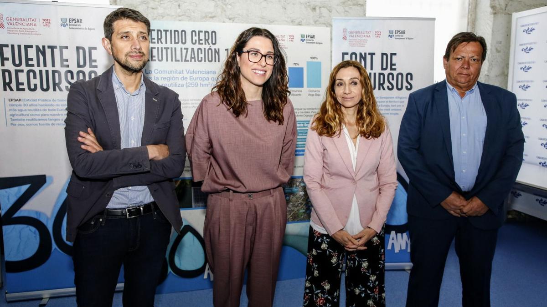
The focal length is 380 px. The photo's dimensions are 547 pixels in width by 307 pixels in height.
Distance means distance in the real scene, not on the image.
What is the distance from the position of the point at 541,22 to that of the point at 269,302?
389 cm

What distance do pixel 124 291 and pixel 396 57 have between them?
2594 millimetres

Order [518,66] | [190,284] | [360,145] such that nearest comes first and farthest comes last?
[360,145]
[190,284]
[518,66]

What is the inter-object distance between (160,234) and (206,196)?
1.20 metres

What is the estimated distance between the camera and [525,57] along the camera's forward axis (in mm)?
4000

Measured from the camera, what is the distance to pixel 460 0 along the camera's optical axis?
14.1ft

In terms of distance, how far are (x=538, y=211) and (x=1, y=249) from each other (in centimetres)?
532

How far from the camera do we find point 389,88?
3.14 meters

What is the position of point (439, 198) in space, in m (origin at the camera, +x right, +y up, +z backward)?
(0.89, -0.25, -2.05)

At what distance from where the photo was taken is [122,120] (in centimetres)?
172

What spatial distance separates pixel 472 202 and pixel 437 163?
0.89 ft

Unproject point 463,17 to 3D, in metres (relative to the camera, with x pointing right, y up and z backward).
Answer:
(2.15, 1.54, -4.31)

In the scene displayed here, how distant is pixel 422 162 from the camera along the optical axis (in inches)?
84.7

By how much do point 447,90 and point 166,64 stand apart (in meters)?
1.92

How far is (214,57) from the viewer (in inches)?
114

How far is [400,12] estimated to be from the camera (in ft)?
13.3

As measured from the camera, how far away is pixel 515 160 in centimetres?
209

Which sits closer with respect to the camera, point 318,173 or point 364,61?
point 318,173

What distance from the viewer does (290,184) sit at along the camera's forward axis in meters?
3.19

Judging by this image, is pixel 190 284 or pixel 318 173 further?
pixel 190 284

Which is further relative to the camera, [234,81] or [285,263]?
[285,263]

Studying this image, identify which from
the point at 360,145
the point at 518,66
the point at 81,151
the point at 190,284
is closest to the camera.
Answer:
the point at 81,151

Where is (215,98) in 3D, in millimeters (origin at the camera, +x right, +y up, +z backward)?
(-282, 270, -1851)
